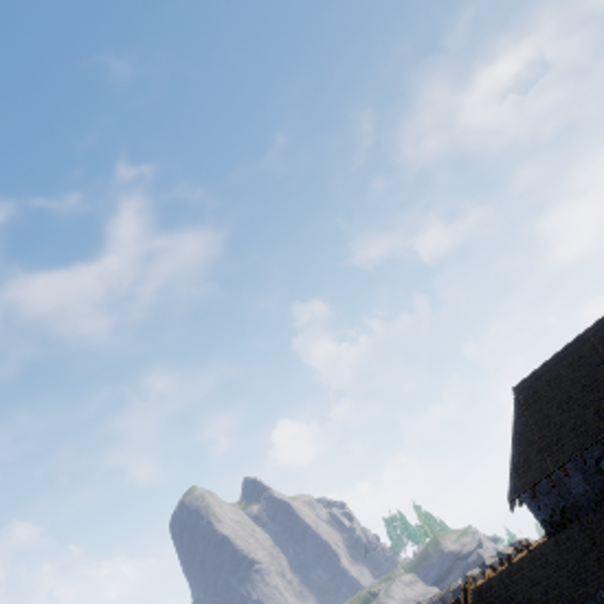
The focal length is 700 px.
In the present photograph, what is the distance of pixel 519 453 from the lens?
145 feet

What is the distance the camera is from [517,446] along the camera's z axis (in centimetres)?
4446

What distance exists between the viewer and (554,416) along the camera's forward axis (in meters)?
43.2

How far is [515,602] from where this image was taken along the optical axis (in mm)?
40991

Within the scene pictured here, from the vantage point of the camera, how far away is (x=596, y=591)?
1477 inches

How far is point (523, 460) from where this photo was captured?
43643 millimetres

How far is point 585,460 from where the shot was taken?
40621 mm

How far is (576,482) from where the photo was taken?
135 feet

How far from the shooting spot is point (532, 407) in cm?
4479
